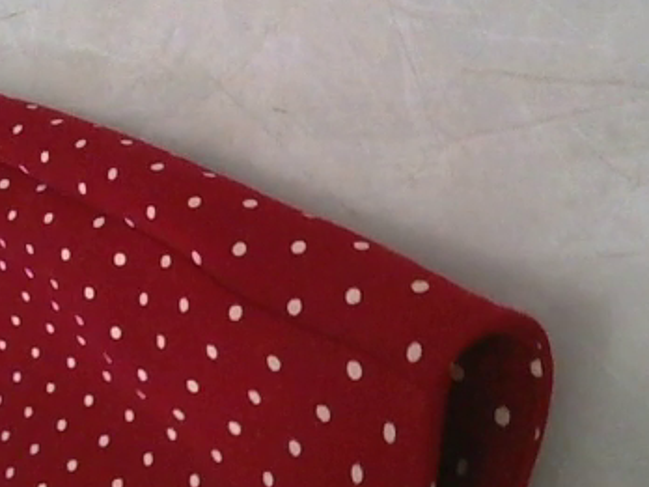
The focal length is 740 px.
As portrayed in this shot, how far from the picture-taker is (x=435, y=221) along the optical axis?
0.528 feet

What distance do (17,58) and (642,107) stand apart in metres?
0.199

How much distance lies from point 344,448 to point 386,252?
0.040 metres

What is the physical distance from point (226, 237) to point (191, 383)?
0.037 metres

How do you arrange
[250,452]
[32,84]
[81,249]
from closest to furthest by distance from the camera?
[250,452]
[81,249]
[32,84]

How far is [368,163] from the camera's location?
17.0 centimetres

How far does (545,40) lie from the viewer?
14.9cm

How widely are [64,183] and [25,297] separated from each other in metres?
0.040

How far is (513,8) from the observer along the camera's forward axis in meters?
0.153

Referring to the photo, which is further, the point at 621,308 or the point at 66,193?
the point at 66,193

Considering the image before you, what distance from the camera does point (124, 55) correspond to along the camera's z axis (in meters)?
0.216

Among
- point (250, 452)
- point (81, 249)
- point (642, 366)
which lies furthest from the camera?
point (81, 249)

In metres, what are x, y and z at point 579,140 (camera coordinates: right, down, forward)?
(0.050, -0.020, 0.145)

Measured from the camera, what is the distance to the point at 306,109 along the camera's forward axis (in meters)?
0.180

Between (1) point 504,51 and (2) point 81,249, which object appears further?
(2) point 81,249

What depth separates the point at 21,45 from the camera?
9.56 inches

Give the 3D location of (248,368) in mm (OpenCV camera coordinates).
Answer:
(-17, 27, 162)

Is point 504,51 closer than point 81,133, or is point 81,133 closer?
point 504,51

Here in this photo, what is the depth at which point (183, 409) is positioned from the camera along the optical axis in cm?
17.5

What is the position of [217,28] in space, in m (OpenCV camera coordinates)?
(-0.029, -0.058, 0.197)

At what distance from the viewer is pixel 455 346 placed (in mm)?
133

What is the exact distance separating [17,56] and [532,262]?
187mm

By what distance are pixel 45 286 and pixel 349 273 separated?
4.01 inches
